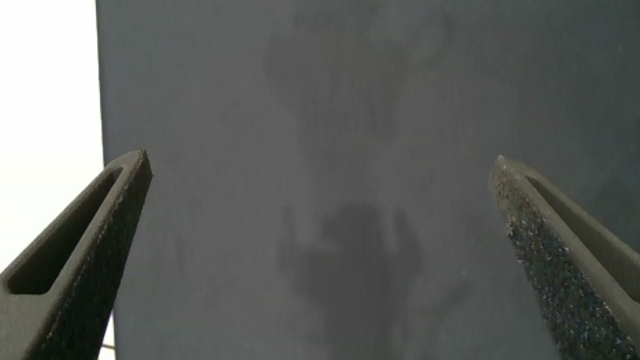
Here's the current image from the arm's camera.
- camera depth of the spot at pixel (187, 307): 17 inches.
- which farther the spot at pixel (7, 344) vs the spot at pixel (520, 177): The spot at pixel (520, 177).
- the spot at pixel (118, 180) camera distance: 4 inches.
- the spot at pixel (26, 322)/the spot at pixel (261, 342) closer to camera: The spot at pixel (26, 322).
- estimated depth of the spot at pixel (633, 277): 4 inches.
